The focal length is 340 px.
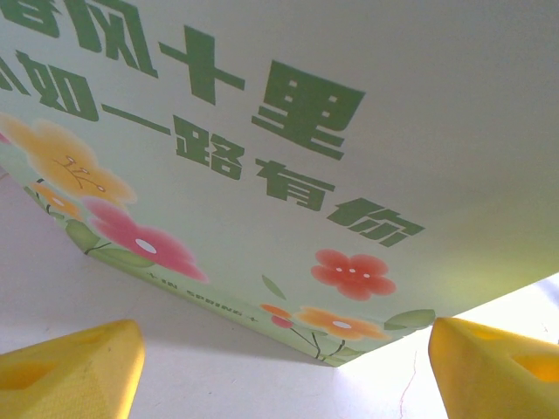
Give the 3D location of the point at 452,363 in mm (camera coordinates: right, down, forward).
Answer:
(42, 38, 83)

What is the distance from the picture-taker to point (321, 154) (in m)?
0.077

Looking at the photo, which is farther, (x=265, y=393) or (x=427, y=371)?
(x=427, y=371)

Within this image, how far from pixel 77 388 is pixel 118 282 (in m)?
0.204

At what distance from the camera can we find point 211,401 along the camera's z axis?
0.221 m

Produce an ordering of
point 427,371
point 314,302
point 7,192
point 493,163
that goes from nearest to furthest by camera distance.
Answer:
point 493,163, point 314,302, point 427,371, point 7,192

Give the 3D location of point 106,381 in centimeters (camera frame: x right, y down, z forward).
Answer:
(-3.9, 3.9, 7.6)

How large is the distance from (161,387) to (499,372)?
214 mm

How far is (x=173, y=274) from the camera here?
208mm

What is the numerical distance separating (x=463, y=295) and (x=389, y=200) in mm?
45

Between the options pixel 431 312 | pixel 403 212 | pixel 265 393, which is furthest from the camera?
pixel 265 393

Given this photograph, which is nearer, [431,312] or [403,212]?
[403,212]

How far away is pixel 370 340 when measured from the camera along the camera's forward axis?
171 mm

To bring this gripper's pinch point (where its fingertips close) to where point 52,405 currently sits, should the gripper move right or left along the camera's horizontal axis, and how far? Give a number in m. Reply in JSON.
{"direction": "left", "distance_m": 0.041}

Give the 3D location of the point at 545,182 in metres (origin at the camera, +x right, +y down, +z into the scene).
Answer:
(0.047, -0.005, 0.061)

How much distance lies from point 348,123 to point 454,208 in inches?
1.21

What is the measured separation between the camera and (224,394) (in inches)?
8.83

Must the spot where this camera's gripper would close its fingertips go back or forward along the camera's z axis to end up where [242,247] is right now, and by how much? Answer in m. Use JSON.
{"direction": "forward", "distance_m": 0.042}

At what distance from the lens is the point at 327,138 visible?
0.072 meters

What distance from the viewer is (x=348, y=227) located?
0.316ft

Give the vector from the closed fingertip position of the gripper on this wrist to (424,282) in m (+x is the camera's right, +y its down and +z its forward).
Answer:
(0.042, -0.013, 0.010)

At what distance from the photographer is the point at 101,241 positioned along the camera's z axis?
20.8cm

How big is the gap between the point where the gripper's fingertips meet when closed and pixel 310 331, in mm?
110

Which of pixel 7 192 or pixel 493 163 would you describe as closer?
pixel 493 163

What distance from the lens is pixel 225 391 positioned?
0.739 ft

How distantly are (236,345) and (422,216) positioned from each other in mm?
197

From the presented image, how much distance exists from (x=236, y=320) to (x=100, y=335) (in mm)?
170
